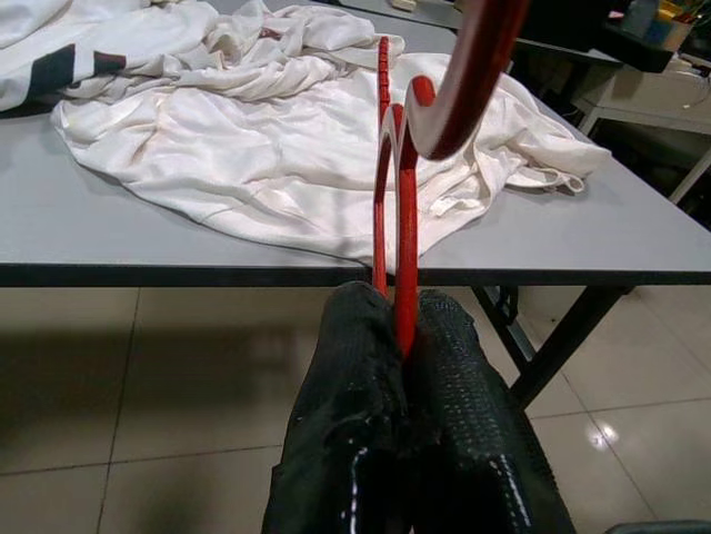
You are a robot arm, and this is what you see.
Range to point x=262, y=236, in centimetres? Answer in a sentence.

I'd say 27.6 centimetres.

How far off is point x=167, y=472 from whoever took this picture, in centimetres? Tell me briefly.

81.7 centimetres from the camera.

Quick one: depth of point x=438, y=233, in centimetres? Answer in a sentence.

It's about 32.7 centimetres away.

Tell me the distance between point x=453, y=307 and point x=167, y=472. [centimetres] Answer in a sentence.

It comes to 90.4 centimetres.

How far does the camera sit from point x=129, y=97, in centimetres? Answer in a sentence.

I'd say 34.0 centimetres.

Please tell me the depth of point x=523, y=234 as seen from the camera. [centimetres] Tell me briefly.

36.2 centimetres from the camera.

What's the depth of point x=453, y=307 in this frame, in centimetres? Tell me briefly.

Close to 8.1 centimetres.

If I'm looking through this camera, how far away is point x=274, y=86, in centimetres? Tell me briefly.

Roughly 40.7 centimetres from the viewpoint.

